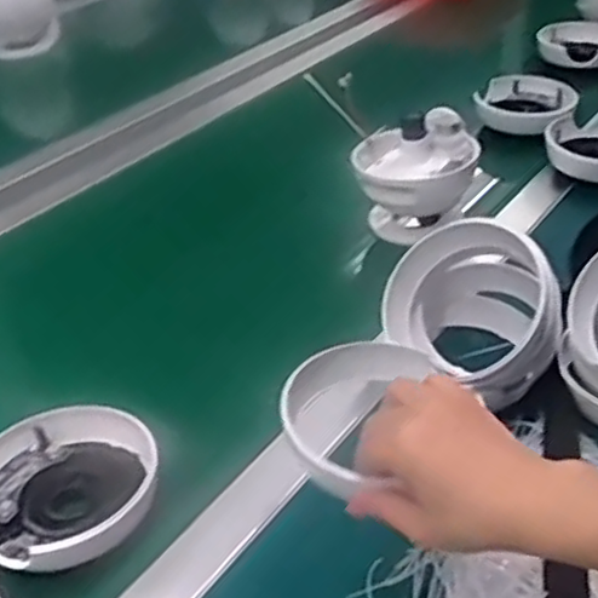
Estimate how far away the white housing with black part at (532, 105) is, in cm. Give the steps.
Edge pixels: (473, 99), (579, 99)
Physical size ≈ 12.7 cm
Apparent size = 579 - 473 = 106 px
Focal length ≈ 820 px
Distance from the camera = focal length × physical size / apparent size = 820 × 12.7 / 106 = 98.2 cm
